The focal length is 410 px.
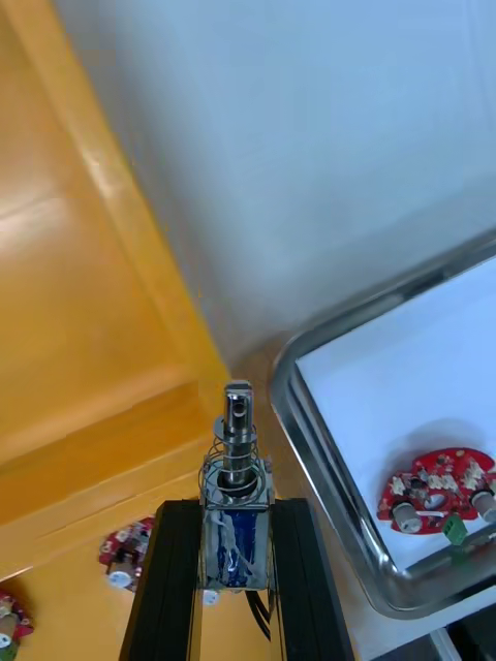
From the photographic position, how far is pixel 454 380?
28.9 cm

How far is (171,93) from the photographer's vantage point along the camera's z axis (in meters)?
0.224

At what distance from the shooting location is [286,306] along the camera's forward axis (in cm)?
26.3

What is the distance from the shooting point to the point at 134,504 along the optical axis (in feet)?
0.687

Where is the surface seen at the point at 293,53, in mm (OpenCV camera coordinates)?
(31, -150, 226)

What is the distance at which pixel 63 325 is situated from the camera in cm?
24.7

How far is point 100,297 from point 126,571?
0.185 metres

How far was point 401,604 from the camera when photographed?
308 mm

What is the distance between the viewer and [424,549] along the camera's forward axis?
32.8 cm

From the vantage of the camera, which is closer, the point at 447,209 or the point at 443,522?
the point at 447,209

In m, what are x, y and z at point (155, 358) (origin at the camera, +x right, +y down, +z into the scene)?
(-0.053, 0.025, 0.259)

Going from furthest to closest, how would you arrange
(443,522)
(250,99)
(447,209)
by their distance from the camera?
(443,522) > (447,209) > (250,99)

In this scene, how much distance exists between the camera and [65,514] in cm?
20.7

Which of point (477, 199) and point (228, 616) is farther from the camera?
point (228, 616)

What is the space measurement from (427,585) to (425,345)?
0.197m

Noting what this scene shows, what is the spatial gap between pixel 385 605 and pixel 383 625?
70mm

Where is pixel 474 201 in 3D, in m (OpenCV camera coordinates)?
(0.153, -0.077, 0.260)

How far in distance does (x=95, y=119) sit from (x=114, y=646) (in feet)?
1.219

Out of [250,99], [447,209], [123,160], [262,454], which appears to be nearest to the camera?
[123,160]

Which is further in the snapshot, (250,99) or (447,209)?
(447,209)

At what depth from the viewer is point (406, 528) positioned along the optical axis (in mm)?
292

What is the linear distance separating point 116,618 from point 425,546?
0.251 metres

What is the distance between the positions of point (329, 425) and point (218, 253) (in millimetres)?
142
